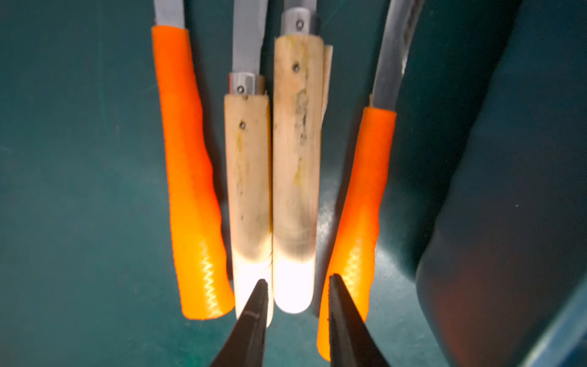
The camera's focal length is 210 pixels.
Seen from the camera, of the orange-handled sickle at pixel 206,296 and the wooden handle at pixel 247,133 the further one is the orange-handled sickle.
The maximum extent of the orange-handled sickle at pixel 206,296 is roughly 0.143 m.
